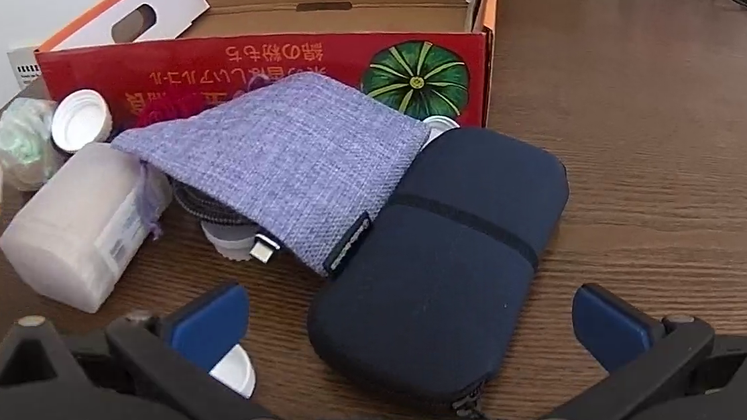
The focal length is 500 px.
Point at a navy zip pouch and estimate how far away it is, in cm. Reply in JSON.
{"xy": [445, 261], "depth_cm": 18.5}
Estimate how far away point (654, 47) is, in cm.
39.6
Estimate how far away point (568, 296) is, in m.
0.20
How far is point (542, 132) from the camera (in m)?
0.30
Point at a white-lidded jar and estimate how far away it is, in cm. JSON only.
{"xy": [76, 120], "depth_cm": 26.3}
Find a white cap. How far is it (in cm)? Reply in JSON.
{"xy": [234, 372], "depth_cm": 17.1}
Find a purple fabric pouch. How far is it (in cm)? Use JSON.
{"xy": [284, 160], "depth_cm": 21.3}
